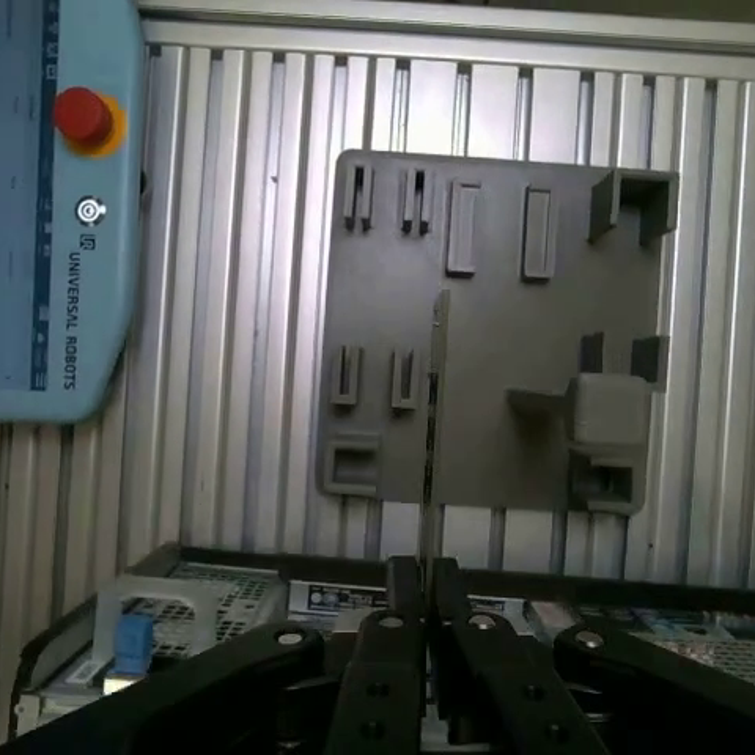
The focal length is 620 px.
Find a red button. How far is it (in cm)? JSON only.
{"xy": [84, 118], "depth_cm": 33.6}
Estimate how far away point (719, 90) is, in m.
0.40
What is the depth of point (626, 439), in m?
0.25
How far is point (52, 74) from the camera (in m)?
0.36
